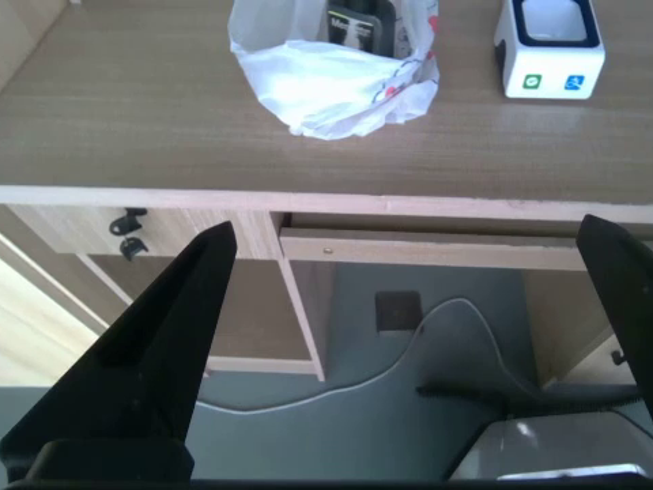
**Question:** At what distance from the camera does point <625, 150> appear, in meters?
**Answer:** 0.437 meters

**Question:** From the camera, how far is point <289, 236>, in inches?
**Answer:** 20.6 inches

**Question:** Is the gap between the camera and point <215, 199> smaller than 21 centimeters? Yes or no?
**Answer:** No

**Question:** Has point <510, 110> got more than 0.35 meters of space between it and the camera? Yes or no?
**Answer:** Yes

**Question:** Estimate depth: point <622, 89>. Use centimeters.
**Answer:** 49.1 centimeters

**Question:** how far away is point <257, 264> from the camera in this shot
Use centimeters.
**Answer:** 108.5 centimeters

